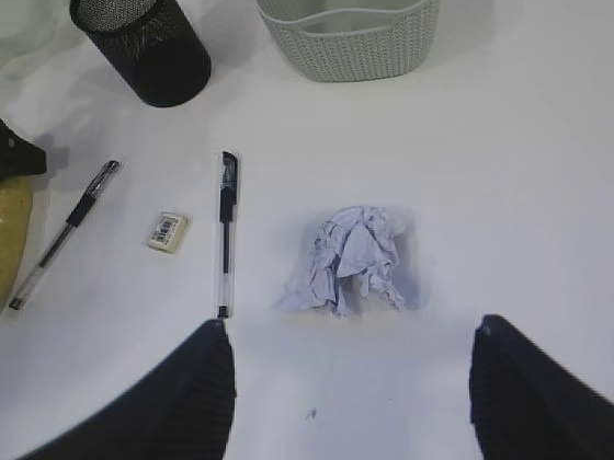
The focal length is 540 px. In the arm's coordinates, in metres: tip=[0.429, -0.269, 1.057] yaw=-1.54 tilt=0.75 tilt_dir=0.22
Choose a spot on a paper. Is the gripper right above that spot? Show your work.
Paper: at (351, 260)
Going straight down, the gripper lands at: (408, 374)
Offset right in the picture ≈ -0.036 m
Offset up in the picture ≈ 0.078 m
Picture right, in the arm's axes = (cos(yaw), sin(yaw)) = (cos(-1.54), sin(-1.54)) = (0.031, -1.000)
Picture up, in the arm's axes = (-sin(yaw), cos(yaw)) = (1.000, 0.031)
Move = offset right * picture right + offset up * picture up = -0.036 * (0.031, -1.000) + 0.078 * (1.000, 0.031) = (0.077, 0.038) m
New position = tip + move = (0.429, -0.269) + (0.077, 0.038) = (0.506, -0.231) m
Length of the move = sqrt(0.077^2 + 0.038^2) = 0.086 m
Lined up (within 0.02 m)? 0.086 >= 0.02, so no
